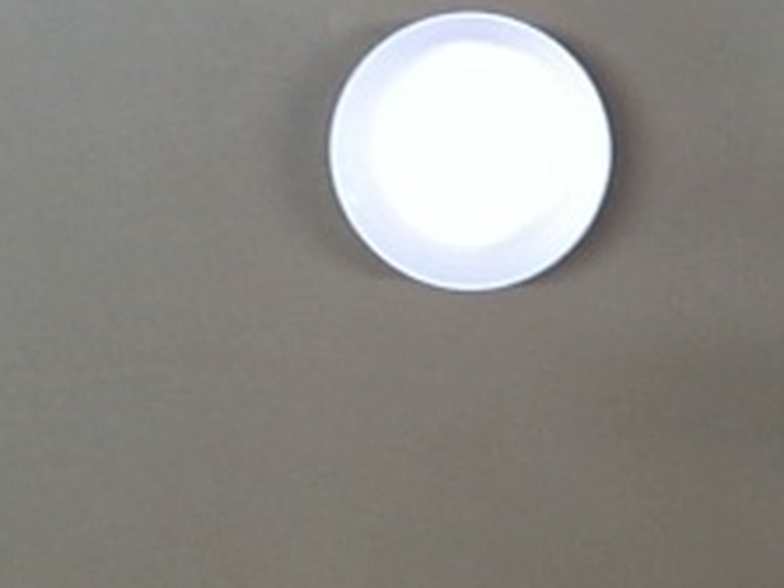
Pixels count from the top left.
I'm about to grab the white bowl @ 470,152. How wide is it? Answer in a sentence.
In reality, the white bowl @ 470,152 is 125 mm wide.
